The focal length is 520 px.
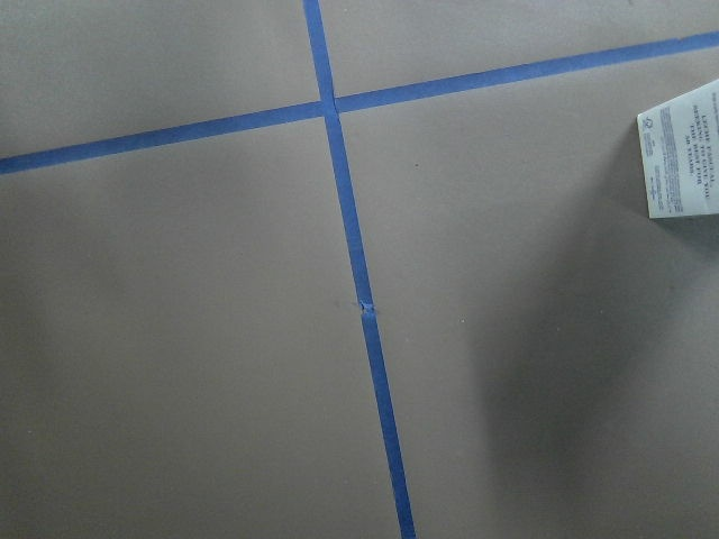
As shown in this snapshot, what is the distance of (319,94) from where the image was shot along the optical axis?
1.097 feet

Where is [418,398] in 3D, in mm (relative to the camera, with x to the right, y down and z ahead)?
(39, 84, 351)

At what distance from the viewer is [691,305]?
35.2 cm

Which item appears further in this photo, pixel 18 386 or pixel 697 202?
pixel 18 386

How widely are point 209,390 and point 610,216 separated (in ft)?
0.95

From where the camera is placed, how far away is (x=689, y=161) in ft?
0.98

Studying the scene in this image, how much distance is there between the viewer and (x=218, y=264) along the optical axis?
1.117 ft

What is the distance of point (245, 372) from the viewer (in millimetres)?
346

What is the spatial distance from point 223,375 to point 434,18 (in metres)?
0.27

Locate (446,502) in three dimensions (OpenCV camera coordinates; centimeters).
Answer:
(5.9, 15.7, 35.7)

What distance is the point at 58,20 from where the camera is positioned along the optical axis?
32.6 centimetres

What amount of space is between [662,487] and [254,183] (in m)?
0.35

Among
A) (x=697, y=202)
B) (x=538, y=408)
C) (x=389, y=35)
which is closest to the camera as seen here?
(x=697, y=202)

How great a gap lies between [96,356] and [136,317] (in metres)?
0.04

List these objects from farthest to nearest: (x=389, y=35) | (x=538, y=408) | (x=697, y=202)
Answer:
(x=538, y=408) → (x=389, y=35) → (x=697, y=202)

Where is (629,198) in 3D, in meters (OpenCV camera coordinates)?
(0.178, -0.049, 0.346)

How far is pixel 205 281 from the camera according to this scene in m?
0.34

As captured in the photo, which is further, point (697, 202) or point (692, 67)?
point (692, 67)

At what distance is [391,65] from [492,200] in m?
0.11

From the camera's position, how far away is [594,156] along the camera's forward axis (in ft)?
1.12

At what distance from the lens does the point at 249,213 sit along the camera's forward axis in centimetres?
33.9

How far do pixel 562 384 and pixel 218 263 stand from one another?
0.24 meters
